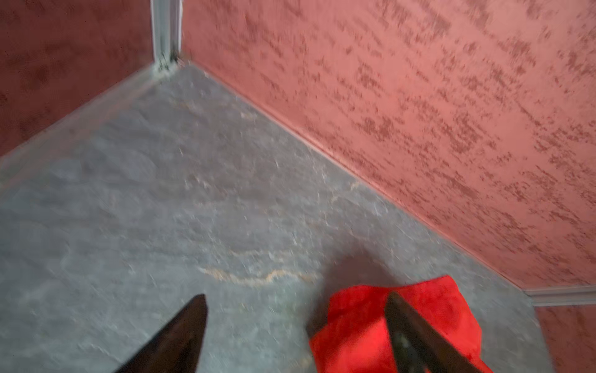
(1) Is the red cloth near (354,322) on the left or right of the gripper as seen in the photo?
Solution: right
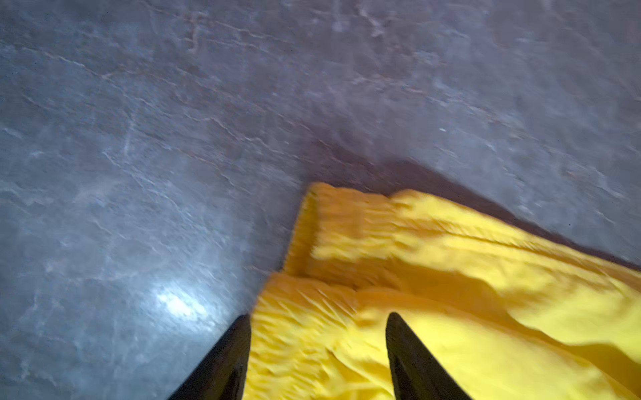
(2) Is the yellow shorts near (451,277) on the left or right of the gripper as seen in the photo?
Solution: right
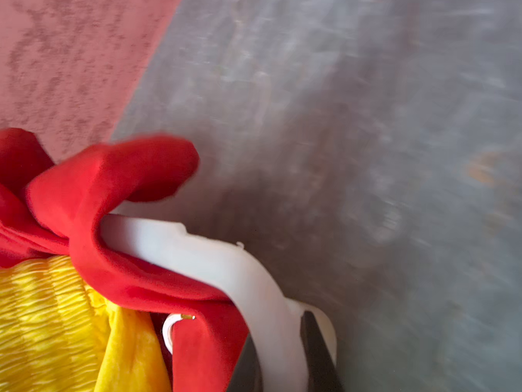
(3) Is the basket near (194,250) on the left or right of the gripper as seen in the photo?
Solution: left
